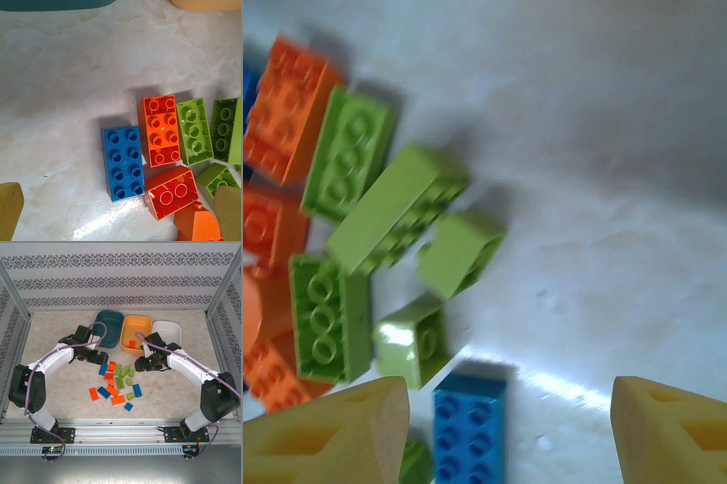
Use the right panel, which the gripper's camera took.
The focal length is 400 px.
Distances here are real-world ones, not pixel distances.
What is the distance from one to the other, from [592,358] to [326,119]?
0.169 meters

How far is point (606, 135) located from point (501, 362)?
0.385ft

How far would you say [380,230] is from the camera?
0.565 feet

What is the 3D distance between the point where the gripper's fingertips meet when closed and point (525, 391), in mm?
108

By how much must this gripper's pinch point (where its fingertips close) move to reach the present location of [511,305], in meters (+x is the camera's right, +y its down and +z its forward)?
(0.007, -0.006, 0.097)

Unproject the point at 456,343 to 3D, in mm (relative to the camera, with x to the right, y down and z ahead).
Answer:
(-14, 52, 203)

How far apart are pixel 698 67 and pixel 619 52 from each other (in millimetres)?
31

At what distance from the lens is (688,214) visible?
6.26 inches

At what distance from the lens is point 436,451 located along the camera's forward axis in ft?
0.628

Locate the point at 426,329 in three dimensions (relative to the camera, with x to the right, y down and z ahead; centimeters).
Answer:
(-2.8, 4.2, 18.9)

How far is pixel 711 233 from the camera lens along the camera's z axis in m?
0.157

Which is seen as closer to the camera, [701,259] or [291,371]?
[701,259]

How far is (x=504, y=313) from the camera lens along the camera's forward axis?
0.630 feet

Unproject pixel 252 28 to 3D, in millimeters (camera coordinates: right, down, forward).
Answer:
(-125, -115, 220)

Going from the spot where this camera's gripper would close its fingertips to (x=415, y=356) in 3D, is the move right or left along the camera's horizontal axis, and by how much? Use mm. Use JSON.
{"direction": "left", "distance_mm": 37}

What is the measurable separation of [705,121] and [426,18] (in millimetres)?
132

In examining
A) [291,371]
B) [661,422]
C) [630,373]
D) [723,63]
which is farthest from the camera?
[291,371]

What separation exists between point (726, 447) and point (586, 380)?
11.8 cm

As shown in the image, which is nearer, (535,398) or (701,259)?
(701,259)

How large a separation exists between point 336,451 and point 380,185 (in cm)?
12.4

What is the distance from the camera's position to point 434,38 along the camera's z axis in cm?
18.6

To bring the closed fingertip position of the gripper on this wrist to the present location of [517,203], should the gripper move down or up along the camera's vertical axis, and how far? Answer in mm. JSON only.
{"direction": "up", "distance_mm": 54}

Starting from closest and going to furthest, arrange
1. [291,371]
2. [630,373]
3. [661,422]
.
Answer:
[661,422] → [630,373] → [291,371]

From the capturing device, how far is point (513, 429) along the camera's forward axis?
198 mm

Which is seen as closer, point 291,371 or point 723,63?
point 723,63

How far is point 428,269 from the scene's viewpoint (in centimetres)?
16.7

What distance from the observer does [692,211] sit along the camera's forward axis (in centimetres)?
15.8
